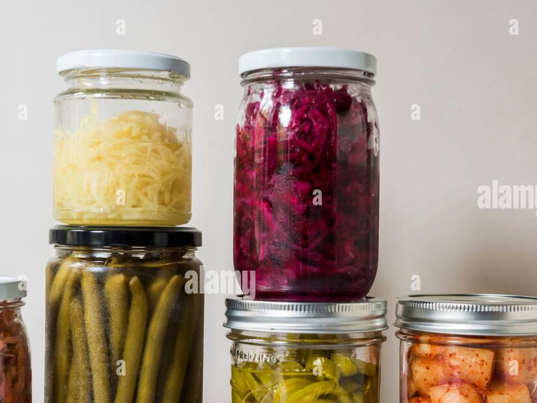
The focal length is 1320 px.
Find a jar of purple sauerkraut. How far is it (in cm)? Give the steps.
Location: (307, 173)
Edges: (307, 48), (307, 300)
Size in pixels = 300 - 48 = 252 px
Actual size ≈ 13.9 cm
Distance from the camera = focal length · actual size / size in pixels = 1320 · 13.9 / 252 = 72.8 cm
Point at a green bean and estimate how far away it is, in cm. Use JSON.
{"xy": [98, 377], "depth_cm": 73.7}
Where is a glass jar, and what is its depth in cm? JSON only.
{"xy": [123, 375], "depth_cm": 73.8}
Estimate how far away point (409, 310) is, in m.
0.746
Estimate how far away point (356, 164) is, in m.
0.728
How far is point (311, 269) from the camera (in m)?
0.726
